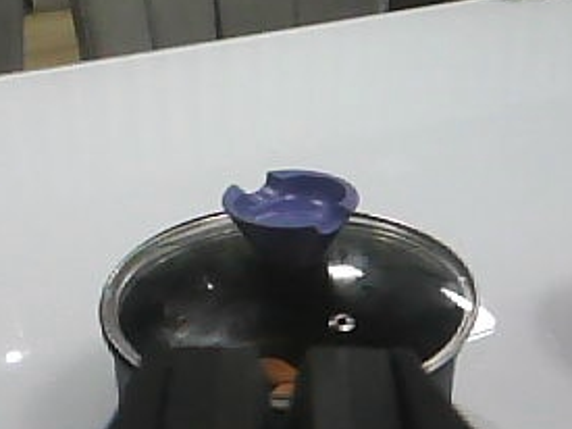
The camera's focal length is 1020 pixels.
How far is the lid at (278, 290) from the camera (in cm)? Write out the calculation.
Physical span ≈ 17.0 cm
Endpoints: (105, 287), (475, 295)
Span in the image = √((475 - 105)² + (295 - 287)²) = 370 px
Distance from the camera = focal length × physical span / span in the image = 1020 × 17.0 / 370 = 46.9 cm
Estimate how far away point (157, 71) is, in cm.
95.7
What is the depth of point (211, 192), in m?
0.745
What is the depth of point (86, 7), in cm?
129.8
